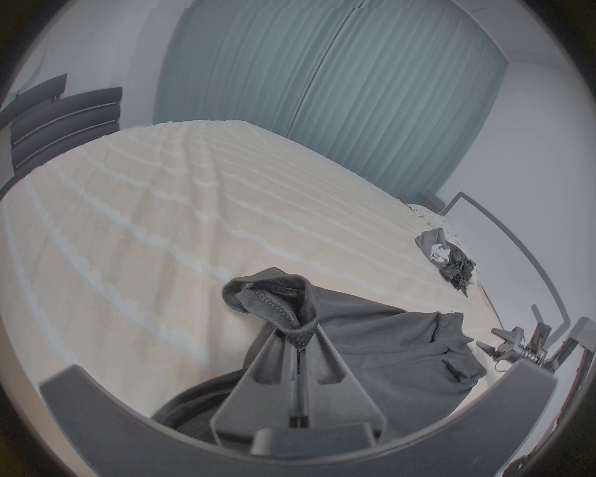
Compute the depth of the spot at pixel (182, 226) in camera coordinates.
1: 0.18 meters
2: 0.04 meters
3: 0.38 meters
4: 0.08 meters
Answer: 1
From the camera, how far is the spot at pixel (377, 250)?
1: 0.17 meters
2: 0.37 meters
Answer: 2
Find the depth of the spot at pixel (347, 149).
1: 2.77 meters
2: 1.36 meters
3: 1.94 meters
Answer: 2
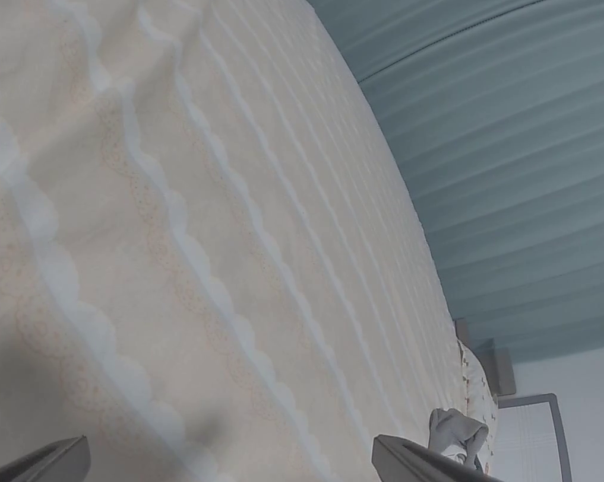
Compute the depth of the spot at pixel (96, 107) in camera coordinates.
1: 0.07 meters
2: 0.14 meters
Answer: 2
From the camera, how far is the spot at pixel (8, 125)?
1: 0.16 meters
2: 0.28 meters
3: 0.48 meters
4: 0.10 meters
Answer: 4
Find the depth of the spot at pixel (157, 83).
1: 0.19 meters
2: 0.09 meters
Answer: 1
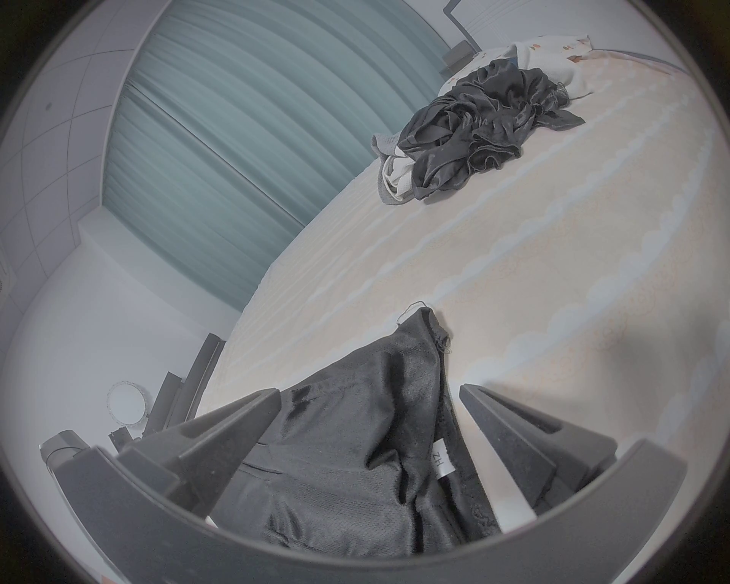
Compute the depth of the spot at pixel (434, 255) in camera coordinates.
1: 0.09 meters
2: 0.88 meters
3: 0.19 meters
4: 0.41 meters
Answer: 3
From the camera, how far is the spot at pixel (353, 418)?
1: 0.12 meters
2: 0.06 meters
3: 0.01 meters
4: 0.03 meters
Answer: 1
Find the depth of the spot at pixel (263, 184).
1: 1.33 meters
2: 0.46 meters
3: 0.66 meters
4: 0.94 meters
Answer: 1
